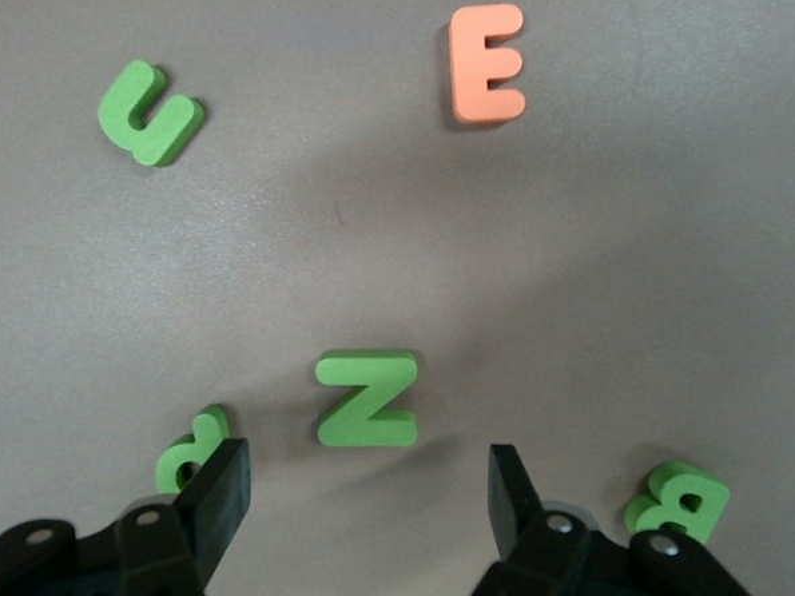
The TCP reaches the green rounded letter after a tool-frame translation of 5.6 centimeters left, 0.9 centimeters up and 0.1 centimeters forward.
